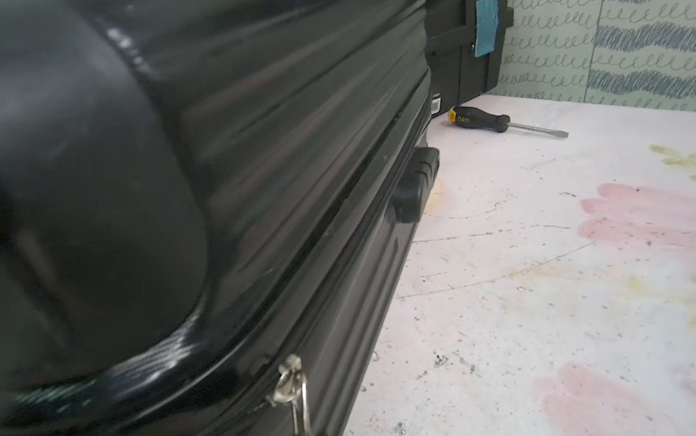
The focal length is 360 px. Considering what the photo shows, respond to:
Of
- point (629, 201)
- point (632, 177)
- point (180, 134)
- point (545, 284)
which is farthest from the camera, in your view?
point (632, 177)

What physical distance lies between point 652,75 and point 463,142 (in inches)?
11.26

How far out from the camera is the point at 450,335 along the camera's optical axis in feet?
0.855

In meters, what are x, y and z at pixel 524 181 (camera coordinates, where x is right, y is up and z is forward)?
(0.188, 0.035, 0.421)

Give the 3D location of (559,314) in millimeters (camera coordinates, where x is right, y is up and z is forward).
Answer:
(145, -64, 265)

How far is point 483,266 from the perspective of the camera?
0.316 meters

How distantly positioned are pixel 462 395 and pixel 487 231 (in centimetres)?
17.1

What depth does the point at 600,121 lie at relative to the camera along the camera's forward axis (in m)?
0.517

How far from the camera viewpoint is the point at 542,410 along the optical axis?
21.0 cm

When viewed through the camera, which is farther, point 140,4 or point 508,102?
point 508,102

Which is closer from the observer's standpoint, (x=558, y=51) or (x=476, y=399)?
(x=476, y=399)

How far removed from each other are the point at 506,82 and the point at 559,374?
0.603 meters

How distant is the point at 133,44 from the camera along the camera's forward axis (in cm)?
6.3

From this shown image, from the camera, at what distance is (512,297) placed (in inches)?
11.15

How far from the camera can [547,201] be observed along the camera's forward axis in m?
0.384

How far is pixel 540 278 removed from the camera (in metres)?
0.297

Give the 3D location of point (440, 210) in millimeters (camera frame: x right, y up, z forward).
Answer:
(94, 5, 395)

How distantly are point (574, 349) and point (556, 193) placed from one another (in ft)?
0.637

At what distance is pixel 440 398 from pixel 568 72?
2.001ft

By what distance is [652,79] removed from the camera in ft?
1.893

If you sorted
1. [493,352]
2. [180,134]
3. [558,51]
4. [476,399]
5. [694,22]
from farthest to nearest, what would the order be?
[558,51]
[694,22]
[493,352]
[476,399]
[180,134]

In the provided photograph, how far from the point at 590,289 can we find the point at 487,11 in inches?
17.97

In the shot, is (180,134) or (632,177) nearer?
(180,134)
